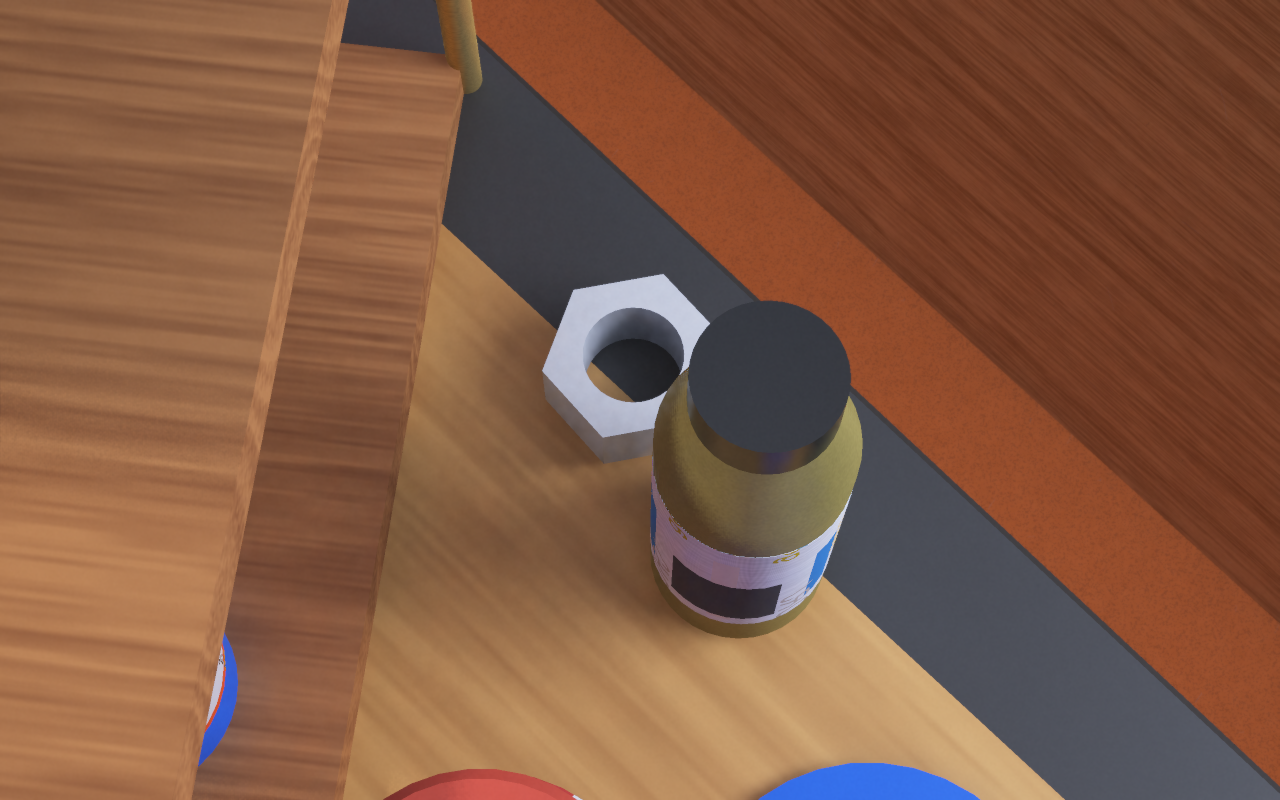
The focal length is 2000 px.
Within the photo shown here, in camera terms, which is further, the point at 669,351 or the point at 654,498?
the point at 669,351

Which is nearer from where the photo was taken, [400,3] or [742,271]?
[400,3]

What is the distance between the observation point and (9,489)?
32.1 cm

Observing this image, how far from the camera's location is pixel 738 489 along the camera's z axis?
38.3 cm

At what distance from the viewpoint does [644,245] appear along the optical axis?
20.11 inches

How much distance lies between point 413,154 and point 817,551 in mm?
158

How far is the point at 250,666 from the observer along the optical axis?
46.1cm

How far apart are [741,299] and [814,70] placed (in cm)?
77.6

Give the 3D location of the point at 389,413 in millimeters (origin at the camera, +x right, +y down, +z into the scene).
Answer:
(-60, 3, 482)

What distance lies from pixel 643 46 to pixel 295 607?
102.6 cm

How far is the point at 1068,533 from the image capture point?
4.329ft

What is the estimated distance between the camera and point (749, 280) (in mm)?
1380

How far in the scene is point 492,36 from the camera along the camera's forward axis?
144.5 cm

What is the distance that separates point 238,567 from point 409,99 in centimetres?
12.8

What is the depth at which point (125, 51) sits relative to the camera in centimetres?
34.8

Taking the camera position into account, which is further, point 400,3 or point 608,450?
point 400,3

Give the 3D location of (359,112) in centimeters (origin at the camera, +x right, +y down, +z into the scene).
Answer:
(-7.2, -7.3, 50.9)
